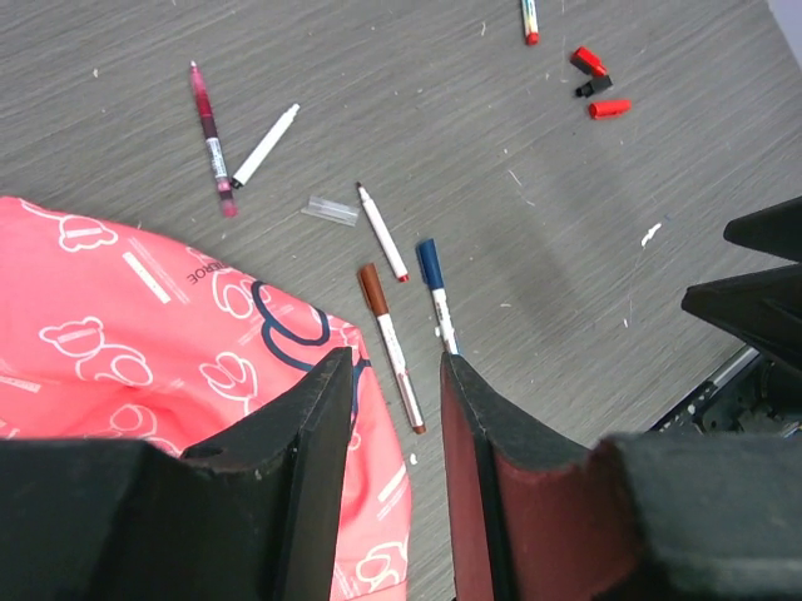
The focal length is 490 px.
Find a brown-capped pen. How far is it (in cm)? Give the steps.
Pixel: (369, 276)
Opposite edges: (364, 266), (420, 434)
Size in the image = sqrt((420 - 364)^2 + (434 - 266)^2) = 177 px
Actual size ≈ 14.0 cm
Depth = focal length * actual size / size in the image = 490 * 14.0 / 177 = 38.8 cm
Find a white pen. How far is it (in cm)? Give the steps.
Pixel: (271, 138)
Opposite edges: (233, 187), (297, 105)
Size in the image = sqrt((297 - 233)^2 + (187 - 105)^2) = 104 px
Actual size ≈ 8.3 cm
Depth = focal length * actual size / size in the image = 490 * 8.3 / 104 = 39.1 cm
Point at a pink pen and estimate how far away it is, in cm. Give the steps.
Pixel: (202, 97)
Opposite edges: (191, 61), (231, 217)
Size in the image = sqrt((231 - 191)^2 + (217 - 61)^2) = 161 px
Actual size ≈ 12.1 cm
Depth = focal length * actual size / size in the image = 490 * 12.1 / 161 = 36.8 cm
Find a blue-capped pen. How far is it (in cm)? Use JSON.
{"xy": [427, 251], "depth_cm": 40.1}
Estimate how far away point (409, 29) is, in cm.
41.9
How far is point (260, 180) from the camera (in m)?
0.379
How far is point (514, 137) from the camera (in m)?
0.439
